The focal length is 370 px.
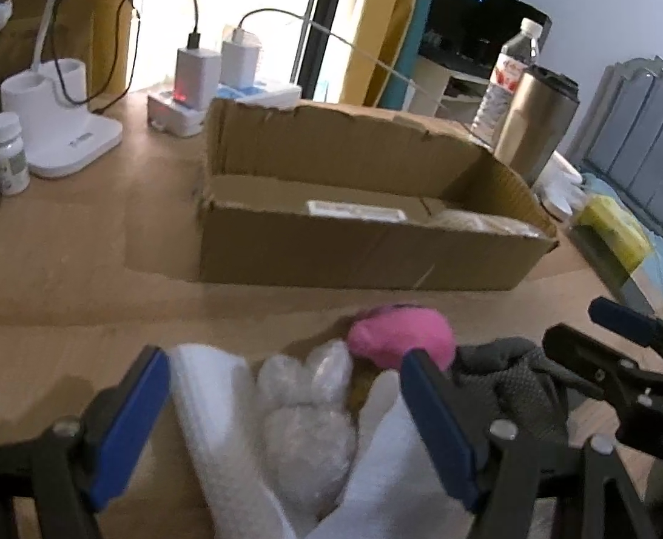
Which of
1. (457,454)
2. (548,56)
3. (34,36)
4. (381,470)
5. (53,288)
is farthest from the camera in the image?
(548,56)

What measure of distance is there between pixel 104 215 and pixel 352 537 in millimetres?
249

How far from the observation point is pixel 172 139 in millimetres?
321

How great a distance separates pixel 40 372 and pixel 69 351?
0.020 metres

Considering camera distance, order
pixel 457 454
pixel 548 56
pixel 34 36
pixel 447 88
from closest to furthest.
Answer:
pixel 457 454 < pixel 34 36 < pixel 447 88 < pixel 548 56

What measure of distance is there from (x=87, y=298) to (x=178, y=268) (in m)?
0.060

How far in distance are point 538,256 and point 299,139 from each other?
210 mm

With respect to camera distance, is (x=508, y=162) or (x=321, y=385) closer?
(x=321, y=385)

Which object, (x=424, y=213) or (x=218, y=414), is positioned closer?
(x=218, y=414)

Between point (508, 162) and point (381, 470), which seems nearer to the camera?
point (381, 470)

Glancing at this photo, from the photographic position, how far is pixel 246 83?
385 millimetres

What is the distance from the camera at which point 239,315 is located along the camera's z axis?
20.6cm

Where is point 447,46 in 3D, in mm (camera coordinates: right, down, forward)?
(610, -1081, 1539)

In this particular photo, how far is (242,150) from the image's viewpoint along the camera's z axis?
271 millimetres

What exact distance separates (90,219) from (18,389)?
134 mm

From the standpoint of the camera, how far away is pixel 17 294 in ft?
0.522

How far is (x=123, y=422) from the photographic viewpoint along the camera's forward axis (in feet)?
0.239

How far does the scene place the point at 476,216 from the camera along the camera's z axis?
0.839ft

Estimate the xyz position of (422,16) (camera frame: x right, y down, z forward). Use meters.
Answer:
(0.315, -0.781, 0.949)

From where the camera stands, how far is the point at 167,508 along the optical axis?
0.401 feet

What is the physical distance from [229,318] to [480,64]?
6.134 ft

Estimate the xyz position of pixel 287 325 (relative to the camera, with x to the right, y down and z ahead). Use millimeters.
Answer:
(-25, 32, 212)

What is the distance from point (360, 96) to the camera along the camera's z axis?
101.5 cm
